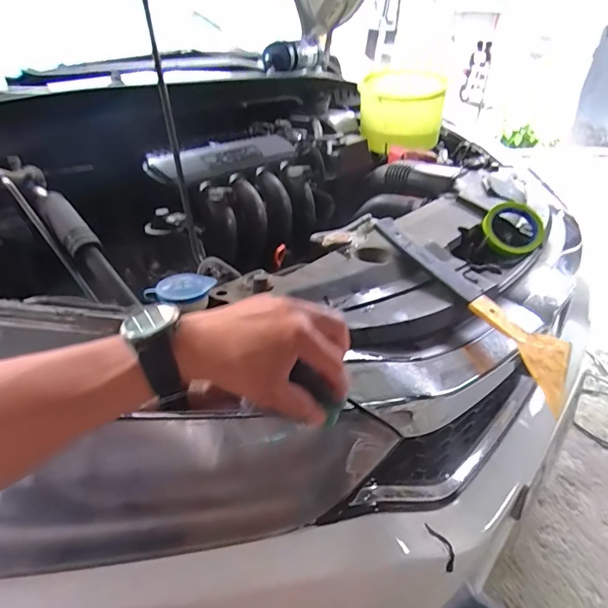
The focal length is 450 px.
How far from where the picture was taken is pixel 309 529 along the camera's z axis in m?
0.460

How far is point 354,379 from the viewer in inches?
17.96

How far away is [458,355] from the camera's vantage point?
21.32 inches

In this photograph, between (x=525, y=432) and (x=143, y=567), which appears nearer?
(x=143, y=567)

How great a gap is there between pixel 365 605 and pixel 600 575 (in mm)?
903

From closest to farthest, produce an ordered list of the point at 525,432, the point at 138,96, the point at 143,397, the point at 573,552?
the point at 143,397 → the point at 525,432 → the point at 138,96 → the point at 573,552

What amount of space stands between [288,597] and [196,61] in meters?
1.074

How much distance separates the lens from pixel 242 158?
85.8 centimetres

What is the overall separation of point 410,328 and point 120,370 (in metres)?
0.326

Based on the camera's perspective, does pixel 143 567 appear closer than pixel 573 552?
Yes

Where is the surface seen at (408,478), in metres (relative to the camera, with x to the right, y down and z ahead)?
(0.127, 0.211, 0.541)

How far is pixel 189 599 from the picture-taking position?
1.346ft

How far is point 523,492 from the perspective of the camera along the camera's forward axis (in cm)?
64.9

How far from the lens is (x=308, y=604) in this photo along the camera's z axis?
456 mm

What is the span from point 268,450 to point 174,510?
10.9 cm

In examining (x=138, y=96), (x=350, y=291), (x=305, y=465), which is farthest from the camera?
(x=138, y=96)

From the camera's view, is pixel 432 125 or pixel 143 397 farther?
pixel 432 125

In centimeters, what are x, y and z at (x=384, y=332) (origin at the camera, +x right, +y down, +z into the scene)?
(9.4, 3.3, 51.5)

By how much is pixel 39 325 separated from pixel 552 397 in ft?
1.775

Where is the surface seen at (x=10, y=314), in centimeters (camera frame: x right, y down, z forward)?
(-29.2, 1.1, 44.8)

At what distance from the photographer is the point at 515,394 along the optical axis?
0.732m

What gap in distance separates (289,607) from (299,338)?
289mm

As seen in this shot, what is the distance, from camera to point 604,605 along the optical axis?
0.998 m
